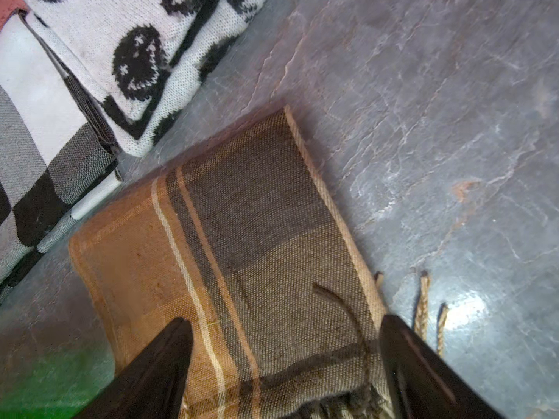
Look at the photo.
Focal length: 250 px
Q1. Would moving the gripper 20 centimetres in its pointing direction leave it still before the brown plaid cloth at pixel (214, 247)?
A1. no

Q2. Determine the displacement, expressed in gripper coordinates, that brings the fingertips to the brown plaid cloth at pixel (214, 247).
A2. 6.1 centimetres left / 5.5 centimetres down / 11.5 centimetres forward

